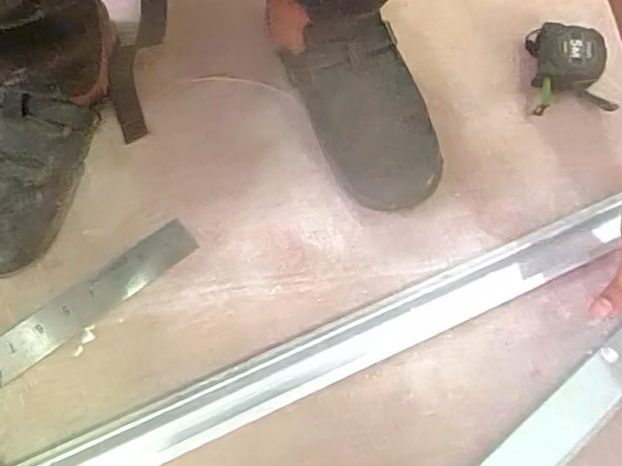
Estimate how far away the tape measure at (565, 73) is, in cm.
55.2
